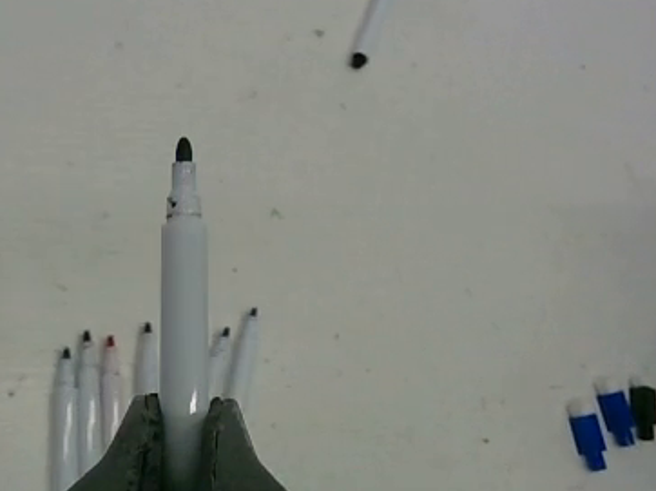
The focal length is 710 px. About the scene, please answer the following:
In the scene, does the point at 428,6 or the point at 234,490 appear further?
the point at 428,6

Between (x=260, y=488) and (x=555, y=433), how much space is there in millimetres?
368

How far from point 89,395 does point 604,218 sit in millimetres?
388

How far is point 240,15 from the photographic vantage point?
1.296 ft

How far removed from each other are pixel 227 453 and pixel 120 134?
9.87 inches

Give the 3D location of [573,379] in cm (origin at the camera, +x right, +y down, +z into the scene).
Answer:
(15.0, 8.3, 45.0)

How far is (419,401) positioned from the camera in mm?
377

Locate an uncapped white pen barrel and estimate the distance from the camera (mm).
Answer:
(183, 283), 129 mm

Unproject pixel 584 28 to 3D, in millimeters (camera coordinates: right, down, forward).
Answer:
(198, -169, 591)

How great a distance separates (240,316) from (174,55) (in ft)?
0.455

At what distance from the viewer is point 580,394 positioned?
44.9 cm

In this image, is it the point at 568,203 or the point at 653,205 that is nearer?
the point at 568,203

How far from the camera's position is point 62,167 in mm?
307

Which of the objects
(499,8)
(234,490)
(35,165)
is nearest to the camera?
(234,490)

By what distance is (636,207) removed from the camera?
0.550 metres

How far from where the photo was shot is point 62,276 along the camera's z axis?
0.290 meters

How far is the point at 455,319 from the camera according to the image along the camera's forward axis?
41.0 centimetres

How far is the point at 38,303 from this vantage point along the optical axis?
281 mm
